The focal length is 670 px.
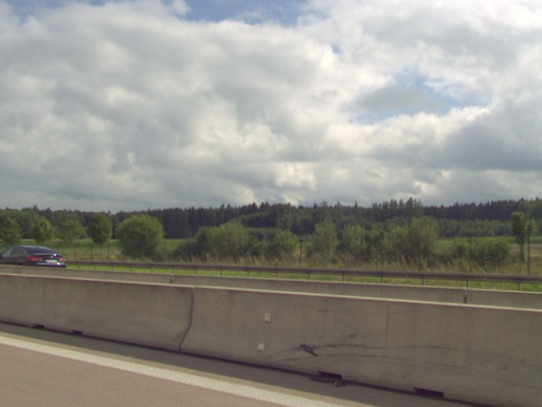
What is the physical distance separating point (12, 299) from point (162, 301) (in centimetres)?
425

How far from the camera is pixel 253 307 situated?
25.5ft

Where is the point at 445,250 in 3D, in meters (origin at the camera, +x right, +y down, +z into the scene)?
(20.83, 5.41, 79.06)

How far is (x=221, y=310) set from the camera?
8.10 m

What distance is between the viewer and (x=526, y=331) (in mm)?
5568

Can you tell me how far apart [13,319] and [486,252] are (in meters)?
68.0

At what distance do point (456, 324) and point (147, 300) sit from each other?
461cm

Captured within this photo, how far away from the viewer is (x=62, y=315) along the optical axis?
414 inches

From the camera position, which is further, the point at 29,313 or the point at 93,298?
the point at 29,313

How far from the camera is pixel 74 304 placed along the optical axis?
34.3 feet

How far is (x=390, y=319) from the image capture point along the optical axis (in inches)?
254

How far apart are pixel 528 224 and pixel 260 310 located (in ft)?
230

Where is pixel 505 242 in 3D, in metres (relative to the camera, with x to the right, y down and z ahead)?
(26.36, 4.17, 74.20)

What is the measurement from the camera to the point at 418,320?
6237 millimetres

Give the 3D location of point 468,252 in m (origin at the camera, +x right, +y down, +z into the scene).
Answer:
(21.89, 5.22, 73.23)

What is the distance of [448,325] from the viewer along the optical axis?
19.8 feet

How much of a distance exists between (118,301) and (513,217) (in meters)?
69.3

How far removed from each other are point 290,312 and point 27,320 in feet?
18.8

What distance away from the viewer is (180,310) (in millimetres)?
8684
